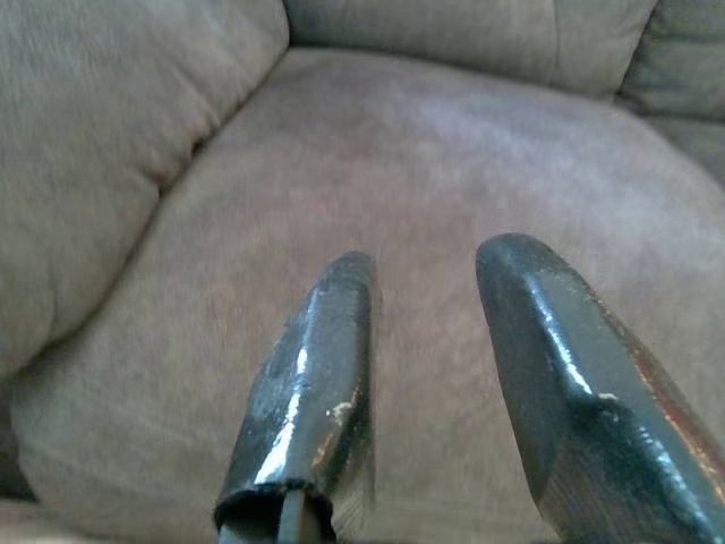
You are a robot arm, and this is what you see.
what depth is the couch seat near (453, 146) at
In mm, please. 375 mm.
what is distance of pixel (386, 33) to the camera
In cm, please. 55.8 cm.
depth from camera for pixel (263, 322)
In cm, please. 25.1 cm.
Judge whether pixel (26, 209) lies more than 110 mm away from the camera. Yes.
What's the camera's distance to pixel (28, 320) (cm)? 19.3 cm.
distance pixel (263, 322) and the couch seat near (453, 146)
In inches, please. 8.7 in.
